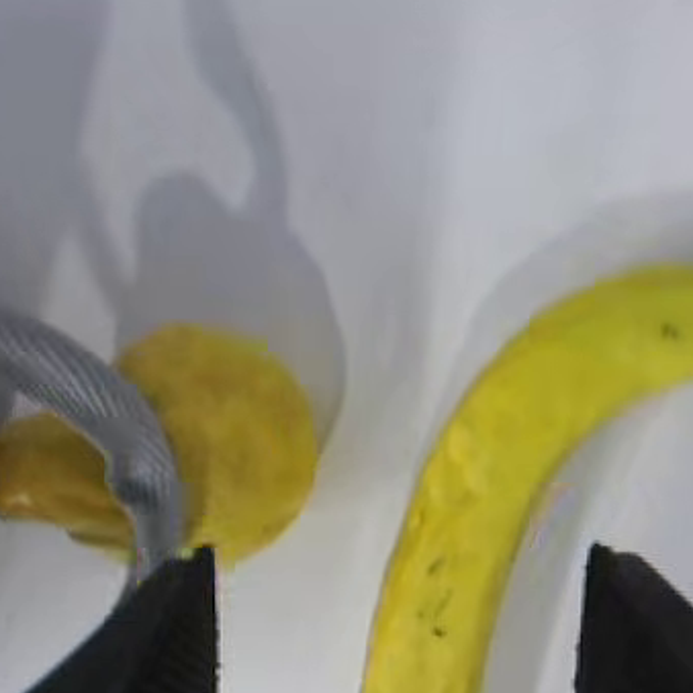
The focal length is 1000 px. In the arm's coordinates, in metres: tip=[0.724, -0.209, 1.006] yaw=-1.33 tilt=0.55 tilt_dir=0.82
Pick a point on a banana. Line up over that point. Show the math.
Banana: at (446, 577)
Where the gripper would land: (580, 513)
Error right in the picture ≈ -0.034 m
Error up in the picture ≈ -0.015 m
Picture right, in the arm's axes = (cos(yaw), sin(yaw)) = (cos(-1.33), sin(-1.33)) = (0.238, -0.971)
Picture up, in the arm's axes = (-sin(yaw), cos(yaw)) = (0.971, 0.238)
Move = error right × picture right + error up × picture up = -0.034 × (0.238, -0.971) + (-0.015) × (0.971, 0.238) = (-0.023, 0.029) m
Goal = tip + move = (0.724, -0.209) + (-0.023, 0.029) = (0.701, -0.180) m
Length of the move = √((-0.023)² + 0.029²) = 0.037 m
Lined up already (within 0.02 m)? 0.037 ≥ 0.02, so no
